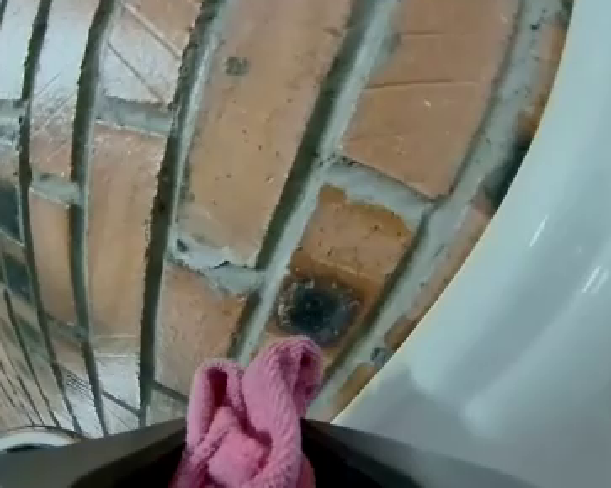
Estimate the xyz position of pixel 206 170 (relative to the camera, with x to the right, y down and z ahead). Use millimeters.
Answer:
(-43, -34, 110)

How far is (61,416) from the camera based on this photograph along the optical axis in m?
0.21

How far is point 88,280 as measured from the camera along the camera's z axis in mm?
132

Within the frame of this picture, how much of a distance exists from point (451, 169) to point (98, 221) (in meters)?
0.18

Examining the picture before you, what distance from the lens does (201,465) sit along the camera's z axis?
0.185 feet

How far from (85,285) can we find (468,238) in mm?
227

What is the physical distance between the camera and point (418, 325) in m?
0.12

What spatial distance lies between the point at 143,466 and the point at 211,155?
11.8 centimetres

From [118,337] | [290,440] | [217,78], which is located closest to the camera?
[290,440]

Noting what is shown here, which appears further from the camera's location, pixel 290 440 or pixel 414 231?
pixel 414 231

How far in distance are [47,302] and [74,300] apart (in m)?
0.04

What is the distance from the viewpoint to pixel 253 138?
10.5 centimetres

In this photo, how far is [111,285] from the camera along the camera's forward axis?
0.13 metres

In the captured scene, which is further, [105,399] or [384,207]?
[105,399]

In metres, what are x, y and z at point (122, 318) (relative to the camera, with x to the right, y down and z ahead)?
(-0.125, 0.048, 0.140)

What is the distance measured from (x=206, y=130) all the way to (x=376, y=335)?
12.8 cm

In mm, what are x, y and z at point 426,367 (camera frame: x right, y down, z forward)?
(63, 59, 116)

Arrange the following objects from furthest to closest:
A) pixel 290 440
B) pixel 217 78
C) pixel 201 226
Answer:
pixel 201 226, pixel 217 78, pixel 290 440

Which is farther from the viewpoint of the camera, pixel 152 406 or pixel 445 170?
pixel 152 406

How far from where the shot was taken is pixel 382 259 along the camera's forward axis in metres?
0.12

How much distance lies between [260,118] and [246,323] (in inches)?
4.01

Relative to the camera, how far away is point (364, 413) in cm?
13.4

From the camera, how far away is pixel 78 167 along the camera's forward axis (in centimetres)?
11.0
